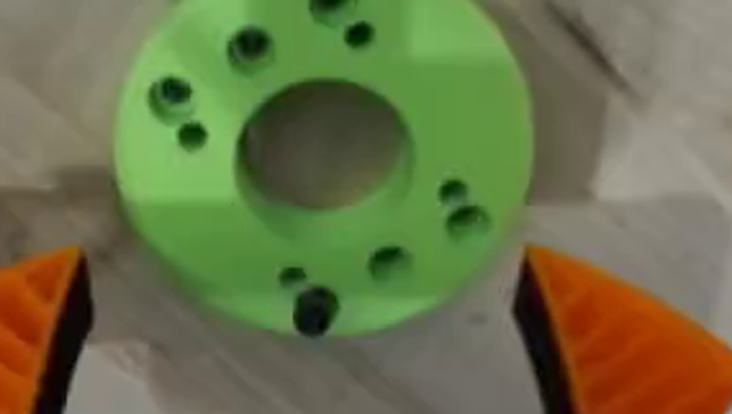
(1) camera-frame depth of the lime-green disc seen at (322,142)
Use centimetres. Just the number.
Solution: 21.2
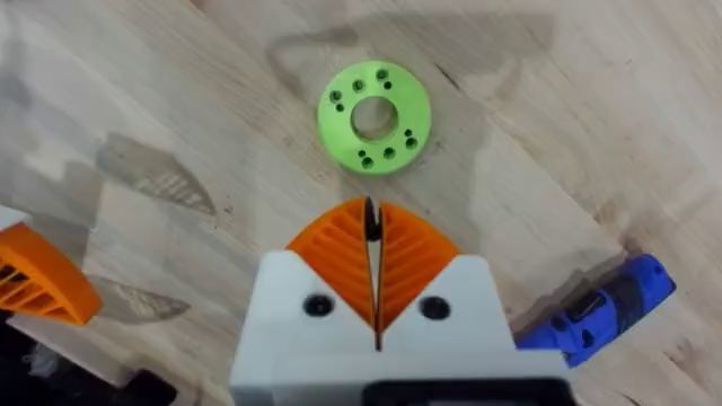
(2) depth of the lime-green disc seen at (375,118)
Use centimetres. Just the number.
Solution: 33.3
